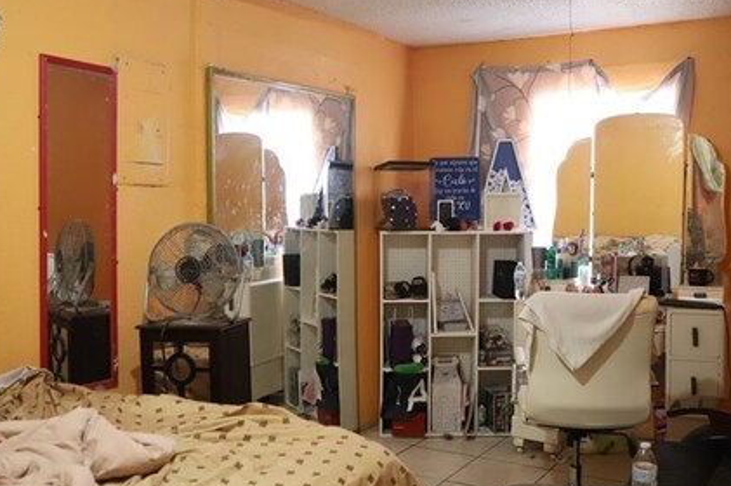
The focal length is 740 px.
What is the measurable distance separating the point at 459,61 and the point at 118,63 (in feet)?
8.31

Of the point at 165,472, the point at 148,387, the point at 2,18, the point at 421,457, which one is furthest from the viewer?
the point at 421,457

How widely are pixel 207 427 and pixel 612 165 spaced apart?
3.05 m

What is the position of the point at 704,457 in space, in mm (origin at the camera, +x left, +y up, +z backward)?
(-1184, -749, -2562)

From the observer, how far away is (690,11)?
405 cm

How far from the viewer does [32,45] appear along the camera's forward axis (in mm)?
2834

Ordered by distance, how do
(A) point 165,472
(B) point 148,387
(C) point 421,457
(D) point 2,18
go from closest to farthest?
(A) point 165,472
(D) point 2,18
(B) point 148,387
(C) point 421,457

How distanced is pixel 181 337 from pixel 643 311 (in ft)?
6.18

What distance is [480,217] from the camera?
4.61 metres

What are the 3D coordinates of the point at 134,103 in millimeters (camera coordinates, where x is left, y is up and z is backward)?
(989, 601, -3239)

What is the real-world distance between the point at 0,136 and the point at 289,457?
1.65 metres

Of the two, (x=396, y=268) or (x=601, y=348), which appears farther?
(x=396, y=268)

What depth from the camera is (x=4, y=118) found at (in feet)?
9.04

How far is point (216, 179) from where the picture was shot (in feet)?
11.9

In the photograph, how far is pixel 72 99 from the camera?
2.97m

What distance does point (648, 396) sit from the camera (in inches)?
119

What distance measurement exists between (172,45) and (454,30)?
190cm

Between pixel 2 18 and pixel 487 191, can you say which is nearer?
pixel 2 18

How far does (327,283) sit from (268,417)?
2033mm

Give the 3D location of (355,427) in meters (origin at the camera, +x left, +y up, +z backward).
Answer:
(0.06, -1.10, -4.46)

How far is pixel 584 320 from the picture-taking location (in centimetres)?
297

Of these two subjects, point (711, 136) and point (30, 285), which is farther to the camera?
point (711, 136)

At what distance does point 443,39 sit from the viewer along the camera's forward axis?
4.86 metres
